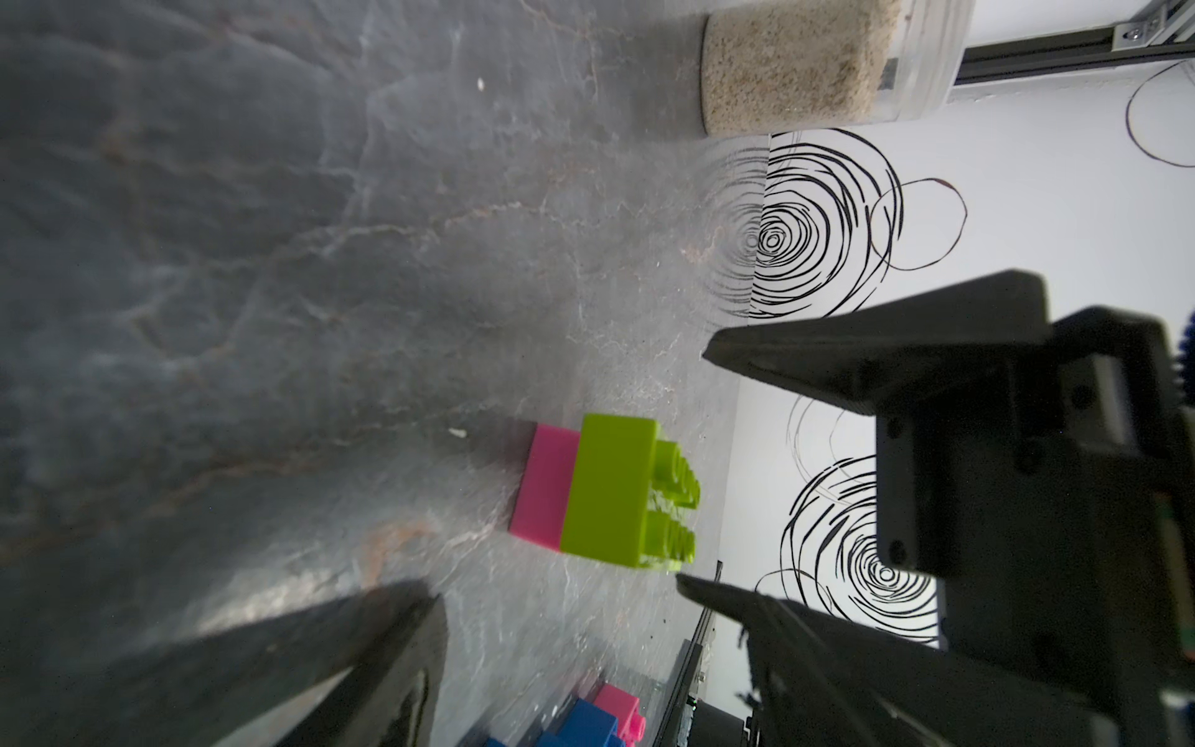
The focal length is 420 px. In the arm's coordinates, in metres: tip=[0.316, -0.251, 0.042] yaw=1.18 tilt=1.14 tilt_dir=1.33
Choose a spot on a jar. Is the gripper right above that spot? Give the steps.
Jar: at (803, 63)
Going straight down, the gripper lands at: (474, 566)
Gap right in the image ≈ 0.213 m
Gap up in the image ≈ 0.154 m
Image right, in the arm's axes = (cos(yaw), sin(yaw)) = (cos(1.18), sin(1.18)) = (0.381, 0.925)
Image up, in the arm's axes = (-sin(yaw), cos(yaw)) = (-0.925, 0.381)
Move = gap right · image right + gap up · image up = 0.213 · (0.381, 0.925) + 0.154 · (-0.925, 0.381) = (-0.061, 0.256) m
Goal = tip + move = (0.316, -0.251) + (-0.061, 0.256) = (0.255, 0.005) m
Length of the move = √((-0.061)² + 0.256²) = 0.263 m
Lined up (within 0.02 m)? 0.263 ≥ 0.02, so no
